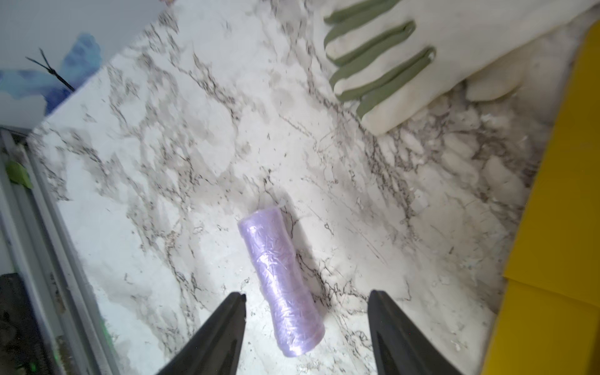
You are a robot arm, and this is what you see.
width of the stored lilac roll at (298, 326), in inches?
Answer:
For the stored lilac roll at (298, 326), the width is 1.3 inches.
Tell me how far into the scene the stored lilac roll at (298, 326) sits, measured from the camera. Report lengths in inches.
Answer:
The stored lilac roll at (298, 326) lies at roughly 5.8 inches from the camera.
